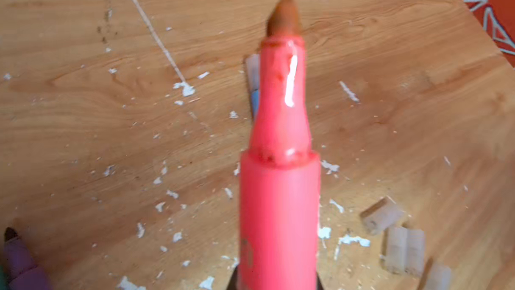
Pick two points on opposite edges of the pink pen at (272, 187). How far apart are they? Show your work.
Physical size: about 1.4 cm
Edge pixels: (240, 187), (319, 188)
Size in pixels = sqrt((319 - 240)^2 + (188 - 187)^2) = 79 px
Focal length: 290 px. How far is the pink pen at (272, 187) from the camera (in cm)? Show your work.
Distance from the camera = focal length * physical size / size in pixels = 290 * 1.4 / 79 = 5.1 cm
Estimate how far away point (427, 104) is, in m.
0.359
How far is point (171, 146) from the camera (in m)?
0.219
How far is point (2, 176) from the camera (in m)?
0.174
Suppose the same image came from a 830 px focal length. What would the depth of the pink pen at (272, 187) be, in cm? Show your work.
Distance from the camera = focal length * physical size / size in pixels = 830 * 1.4 / 79 = 14.7 cm
